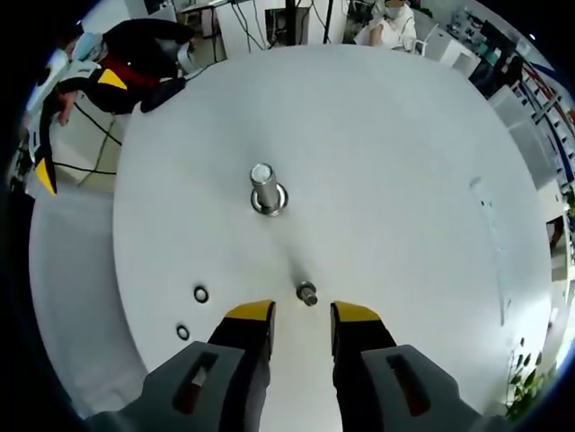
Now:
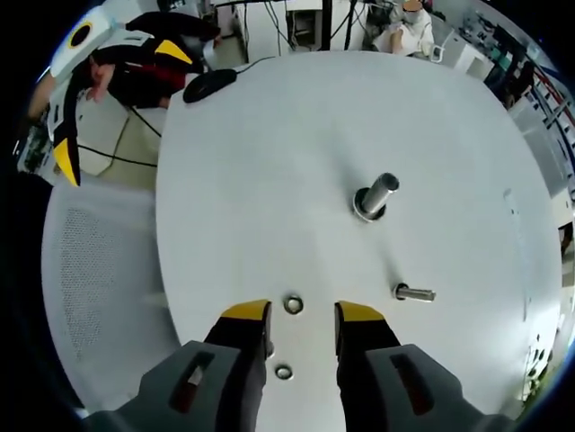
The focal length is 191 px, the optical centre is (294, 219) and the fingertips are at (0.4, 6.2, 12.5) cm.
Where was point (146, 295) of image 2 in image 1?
[106, 293]
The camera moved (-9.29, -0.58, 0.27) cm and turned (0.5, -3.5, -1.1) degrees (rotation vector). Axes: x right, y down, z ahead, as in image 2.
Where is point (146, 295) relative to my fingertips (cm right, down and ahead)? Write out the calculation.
Same point in image 1: (106, 293)
Lens distortion: too large to triangulate
Depth ≈ 17.9 cm
Right of the camera ≈ -19.2 cm
Down from the camera ≈ 9.9 cm
From the fingertips = (right, down, depth) − fingertips = (-19.2, 9.9, 17.9) − (0.4, 6.2, 12.5) = (-19.6, 3.7, 5.4) cm
Between the fingers? no
